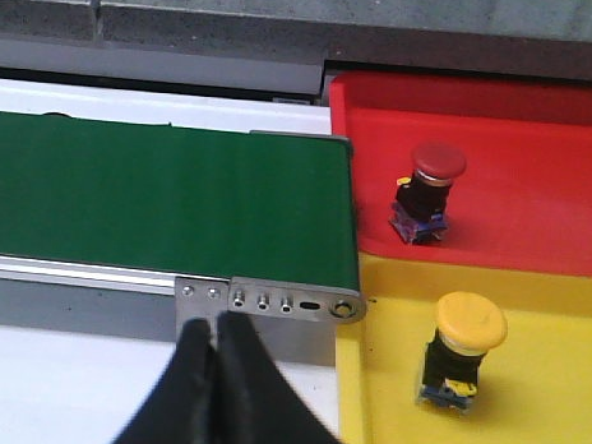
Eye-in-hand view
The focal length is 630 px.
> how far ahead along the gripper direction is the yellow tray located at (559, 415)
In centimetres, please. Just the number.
21.4
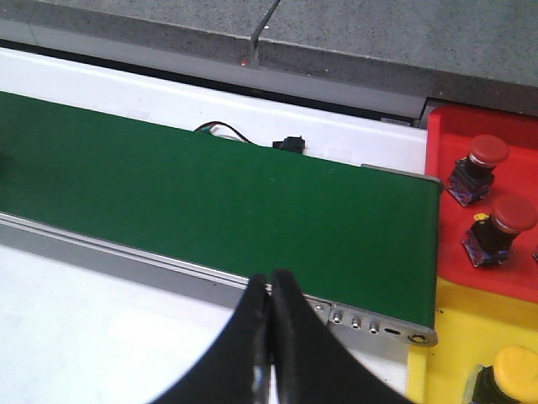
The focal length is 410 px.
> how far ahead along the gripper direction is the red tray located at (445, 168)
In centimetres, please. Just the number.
38.2
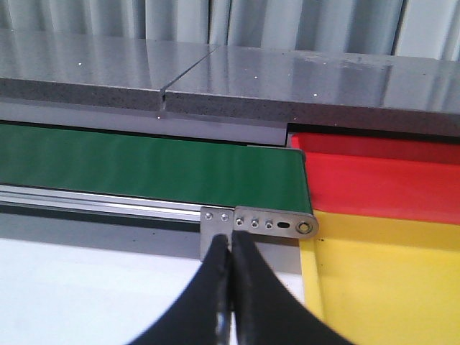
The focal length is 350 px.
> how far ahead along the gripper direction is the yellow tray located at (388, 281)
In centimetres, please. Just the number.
19.4
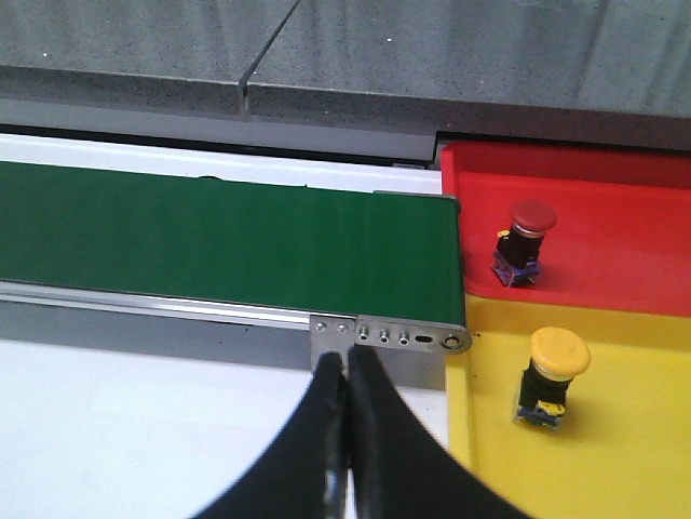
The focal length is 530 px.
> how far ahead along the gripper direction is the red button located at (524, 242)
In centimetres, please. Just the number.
32.9
